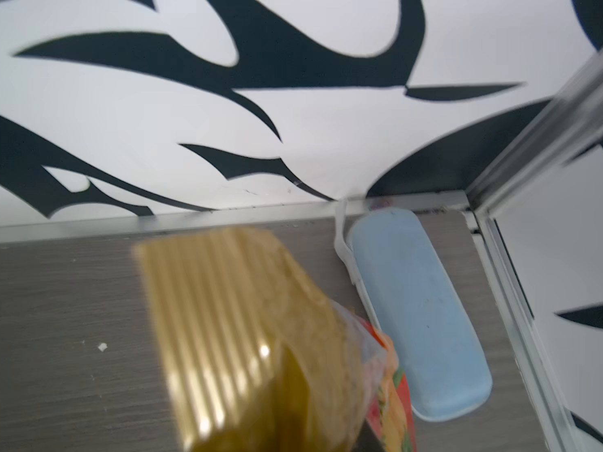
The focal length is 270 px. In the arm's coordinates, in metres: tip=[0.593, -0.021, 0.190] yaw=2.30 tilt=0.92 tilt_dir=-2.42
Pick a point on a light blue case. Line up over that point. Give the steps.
Light blue case: pixel (413, 316)
Where the gripper would land: (293, 393)
Error right in the image ≈ 0.102 m
Error up in the image ≈ 0.054 m
Image right, in the arm's axes = (cos(yaw), sin(yaw)) = (cos(2.30), sin(2.30)) = (-0.666, 0.746)
Image up, in the arm's axes = (-sin(yaw), cos(yaw)) = (-0.746, -0.666)
Move = error right * image right + error up * image up = 0.102 * (-0.666, 0.746) + 0.054 * (-0.746, -0.666) = (-0.108, 0.040) m
New position = tip + move = (0.593, -0.021) + (-0.108, 0.040) = (0.485, 0.019) m
Distance to move = sqrt((-0.108)^2 + 0.040^2) = 0.115 m
Lined up before the move (within 0.02 m)? 0.115 >= 0.02, so no
